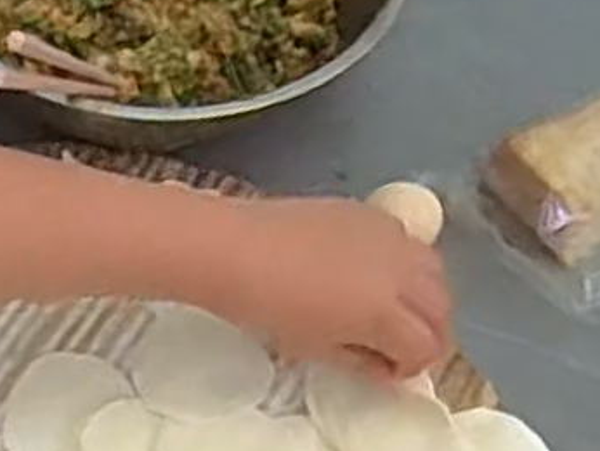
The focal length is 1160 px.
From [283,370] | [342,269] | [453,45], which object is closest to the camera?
[342,269]

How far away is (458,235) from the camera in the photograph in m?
0.612

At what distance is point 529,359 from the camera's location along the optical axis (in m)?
0.594

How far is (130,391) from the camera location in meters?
0.543

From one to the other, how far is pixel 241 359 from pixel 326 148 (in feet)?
0.457

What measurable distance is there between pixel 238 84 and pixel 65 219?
20.1 cm

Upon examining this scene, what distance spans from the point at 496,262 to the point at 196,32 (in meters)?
0.199

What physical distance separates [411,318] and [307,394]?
7.9cm

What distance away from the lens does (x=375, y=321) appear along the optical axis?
1.620 feet

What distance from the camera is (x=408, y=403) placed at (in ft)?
1.793

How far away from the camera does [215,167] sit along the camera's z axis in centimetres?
62.2

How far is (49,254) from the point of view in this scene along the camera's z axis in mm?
450

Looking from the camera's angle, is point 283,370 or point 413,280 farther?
point 283,370

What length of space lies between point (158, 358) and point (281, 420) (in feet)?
0.215

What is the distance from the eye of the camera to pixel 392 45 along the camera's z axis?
0.673 metres

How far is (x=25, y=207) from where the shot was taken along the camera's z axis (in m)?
0.446

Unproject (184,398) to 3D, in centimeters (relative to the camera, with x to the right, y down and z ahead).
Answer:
(-5.4, 8.1, 54.7)

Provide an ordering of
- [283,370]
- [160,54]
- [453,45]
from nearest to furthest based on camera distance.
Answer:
[283,370], [160,54], [453,45]

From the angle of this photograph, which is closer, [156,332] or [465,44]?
[156,332]

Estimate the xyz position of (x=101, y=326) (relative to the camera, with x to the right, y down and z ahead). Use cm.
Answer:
(-9.7, 5.0, 56.4)

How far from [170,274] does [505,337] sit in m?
0.198

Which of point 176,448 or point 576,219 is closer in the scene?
point 176,448

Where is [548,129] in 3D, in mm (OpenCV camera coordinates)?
(129, -51, 622)
